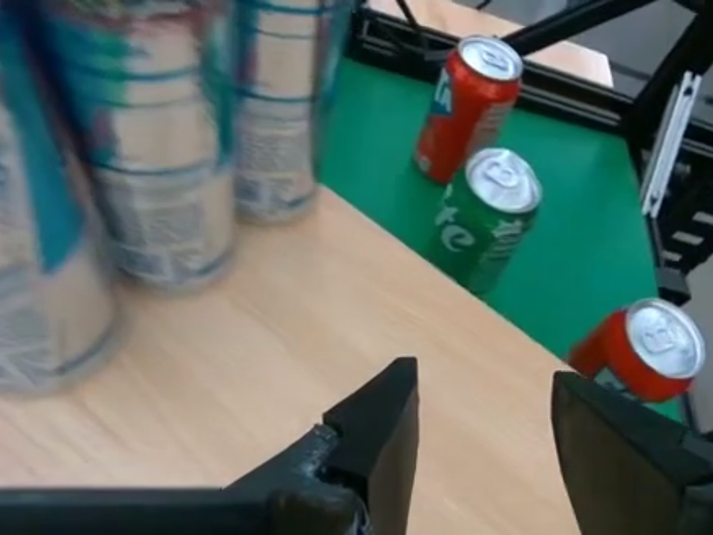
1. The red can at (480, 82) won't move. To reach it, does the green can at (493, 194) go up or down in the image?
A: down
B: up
B
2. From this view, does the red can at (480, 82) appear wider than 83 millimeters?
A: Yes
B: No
B
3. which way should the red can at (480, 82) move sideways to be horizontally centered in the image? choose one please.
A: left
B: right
A
